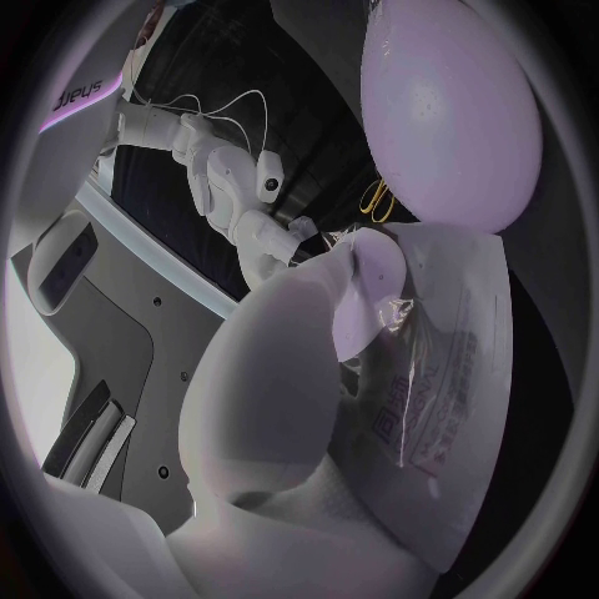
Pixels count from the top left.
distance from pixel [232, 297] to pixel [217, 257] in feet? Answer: Roughly 1.5 ft.
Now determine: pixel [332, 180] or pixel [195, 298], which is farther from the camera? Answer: Pixel [195, 298].
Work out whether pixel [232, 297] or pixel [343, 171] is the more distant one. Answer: Pixel [232, 297].
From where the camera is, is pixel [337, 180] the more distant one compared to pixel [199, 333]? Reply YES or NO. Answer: NO.
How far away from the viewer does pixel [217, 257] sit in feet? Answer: Roughly 4.8 ft.
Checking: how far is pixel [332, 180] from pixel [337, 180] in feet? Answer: Roughly 0.1 ft.
